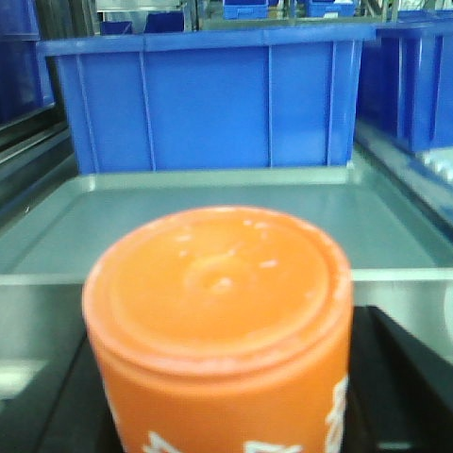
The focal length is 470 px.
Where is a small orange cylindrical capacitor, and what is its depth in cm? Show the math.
Location: (220, 320)
Endpoints: (88, 329), (350, 329)
Span in pixels = 350 - 88 = 262 px
True span: about 4.3 cm
Depth = focal length * true span / span in pixels = 470 * 4.3 / 262 = 7.7 cm
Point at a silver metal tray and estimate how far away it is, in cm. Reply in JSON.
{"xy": [207, 191], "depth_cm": 52.8}
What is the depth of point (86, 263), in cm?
38.2
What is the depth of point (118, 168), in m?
0.559
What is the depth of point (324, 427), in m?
0.078
